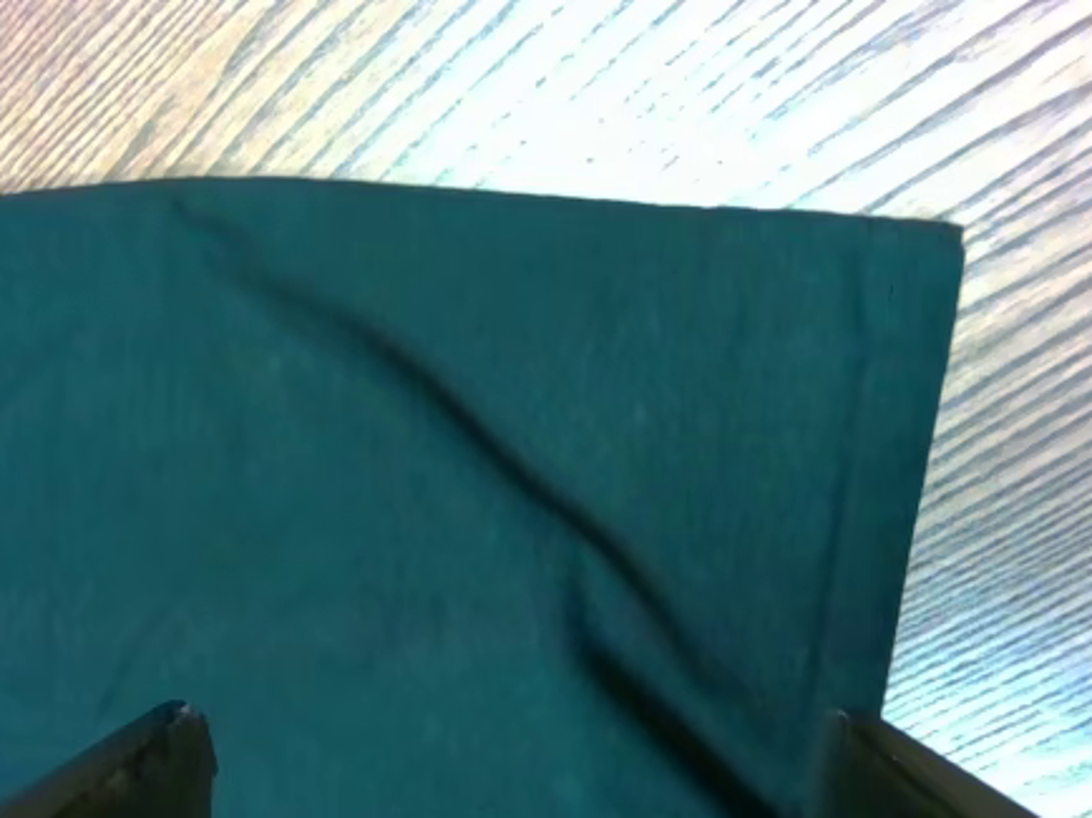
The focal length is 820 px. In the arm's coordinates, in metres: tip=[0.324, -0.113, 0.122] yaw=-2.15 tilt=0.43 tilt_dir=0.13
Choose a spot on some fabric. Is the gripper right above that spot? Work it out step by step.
Fabric: pixel (418, 474)
Where the gripper would land: (652, 532)
Gap right in the image: about -0.068 m
Gap up in the image: about 0.011 m
Image right, in the arm's axes = (cos(yaw), sin(yaw)) = (cos(-2.15), sin(-2.15)) = (-0.547, -0.837)
Image up, in the arm's axes = (-sin(yaw), cos(yaw)) = (0.837, -0.547)
Move = gap right * image right + gap up * image up = -0.068 * (-0.547, -0.837) + 0.011 * (0.837, -0.547) = (0.046, 0.051) m
Target = tip + move = (0.324, -0.113) + (0.046, 0.051) = (0.370, -0.062) m
Distance to move = sqrt(0.046^2 + 0.051^2) = 0.069 m
Lined up (within 0.02 m)? 0.069 >= 0.02, so no
